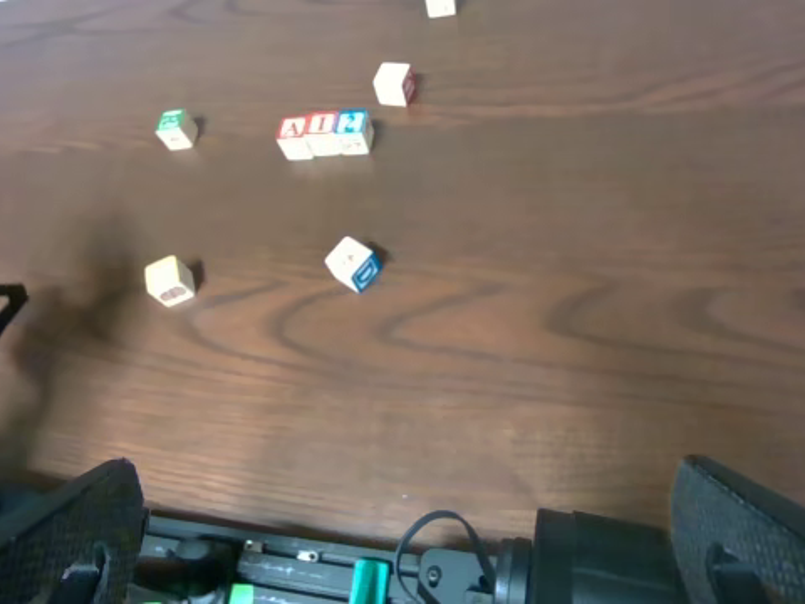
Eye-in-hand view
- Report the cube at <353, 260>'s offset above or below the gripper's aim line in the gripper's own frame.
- Shift 3.5 in down.
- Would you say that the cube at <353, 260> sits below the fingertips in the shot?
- No.
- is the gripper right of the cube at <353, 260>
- Yes.
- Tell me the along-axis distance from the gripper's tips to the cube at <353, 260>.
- 13.9 in ahead.
